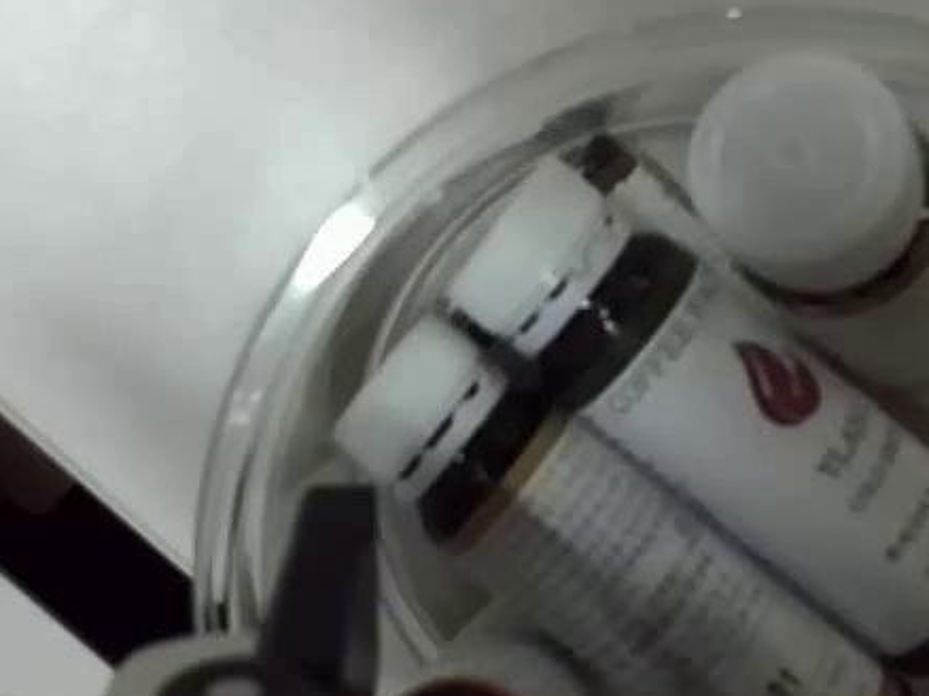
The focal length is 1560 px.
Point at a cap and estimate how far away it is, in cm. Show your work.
Pixel: (811, 175)
Endpoints: (731, 251), (891, 91)
Size in pixels = √((891 − 731)² + (251 − 91)²) = 226 px
Actual size ≈ 2.2 cm
Depth = focal length × actual size / size in pixels = 1560 × 2.2 / 226 = 15.2 cm
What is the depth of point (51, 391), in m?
0.235
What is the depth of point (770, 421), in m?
0.174
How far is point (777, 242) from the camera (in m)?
0.153
